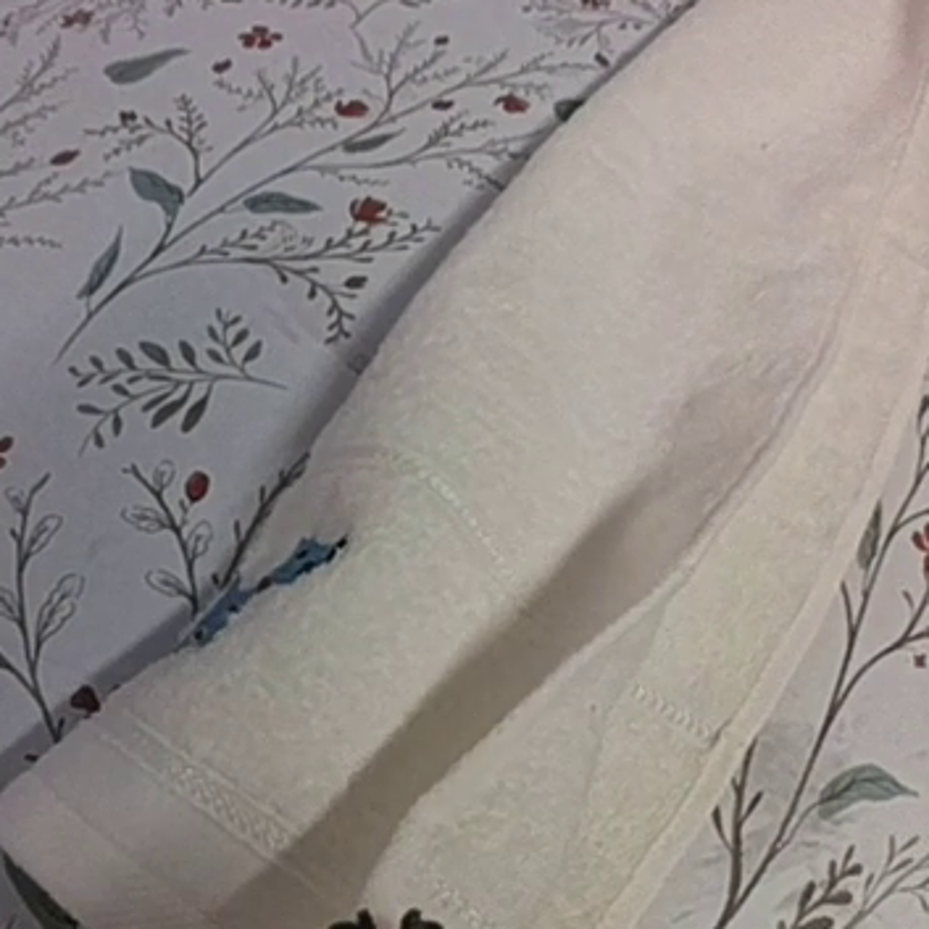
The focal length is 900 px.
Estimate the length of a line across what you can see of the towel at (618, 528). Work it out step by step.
Real span ≈ 12.4 cm
Endpoints: (391, 338), (790, 672)
Span in the image = √((790 − 391)² + (672 − 338)²) = 520 px
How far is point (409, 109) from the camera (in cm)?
28.4
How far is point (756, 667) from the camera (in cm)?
18.7
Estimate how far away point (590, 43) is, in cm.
31.3
